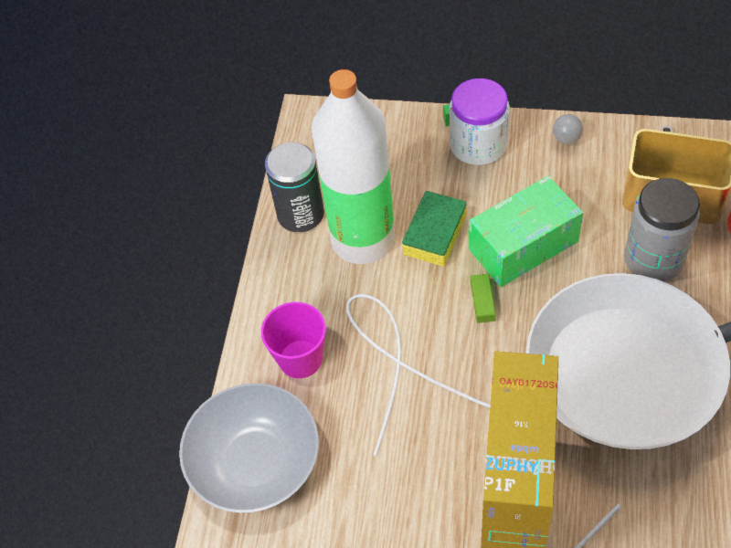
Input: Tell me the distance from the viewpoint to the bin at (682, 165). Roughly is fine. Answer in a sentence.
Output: I'd say 5 ft.
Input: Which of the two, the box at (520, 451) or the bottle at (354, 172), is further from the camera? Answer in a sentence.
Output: The bottle, it's more distant.
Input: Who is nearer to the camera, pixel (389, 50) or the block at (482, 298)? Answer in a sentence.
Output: The block at (482, 298) sits closer.
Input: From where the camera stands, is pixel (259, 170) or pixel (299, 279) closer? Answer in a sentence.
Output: That would be pixel (299, 279).
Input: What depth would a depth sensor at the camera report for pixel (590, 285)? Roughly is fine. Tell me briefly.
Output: Looks like 5 ft.
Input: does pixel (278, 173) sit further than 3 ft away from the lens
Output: yes
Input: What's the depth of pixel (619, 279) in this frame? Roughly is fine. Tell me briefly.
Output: Around 5 ft.
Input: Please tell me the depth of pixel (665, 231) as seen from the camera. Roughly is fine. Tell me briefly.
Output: 4 ft.
